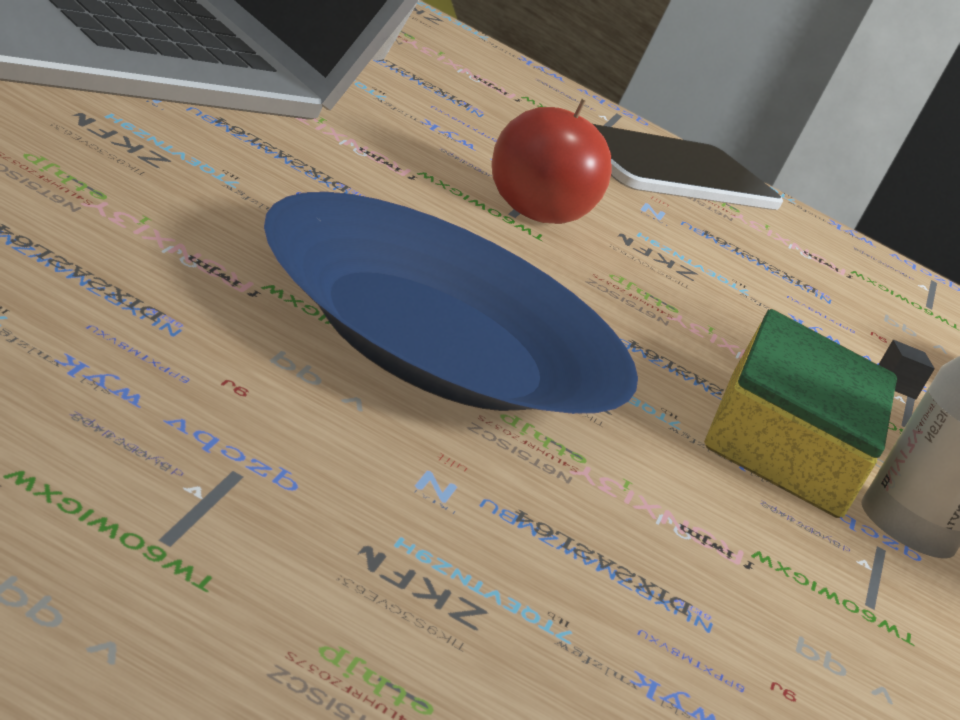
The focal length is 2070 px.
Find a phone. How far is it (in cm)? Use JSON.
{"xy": [683, 169], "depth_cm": 123.1}
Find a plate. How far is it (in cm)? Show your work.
Position in the image: (448, 307)
Opposite edges: (265, 220), (628, 401)
Size in pixels = sqrt((628 - 265)**2 + (401 - 220)**2) = 406 px
Actual size ~ 16.4 cm
Depth = focal length * actual size / size in pixels = 2070 * 16.4 / 406 = 83.6 cm
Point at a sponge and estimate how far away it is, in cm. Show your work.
Position in the image: (804, 414)
Opposite edges: (732, 374), (881, 454)
Size in pixels = sqrt((881 - 732)**2 + (454 - 374)**2) = 169 px
Actual size ~ 7.2 cm
Depth = focal length * actual size / size in pixels = 2070 * 7.2 / 169 = 88.2 cm
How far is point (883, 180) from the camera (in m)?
3.14
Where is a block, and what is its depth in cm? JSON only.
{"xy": [907, 368], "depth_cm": 106.3}
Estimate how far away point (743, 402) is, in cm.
87.8
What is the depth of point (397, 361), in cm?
78.9
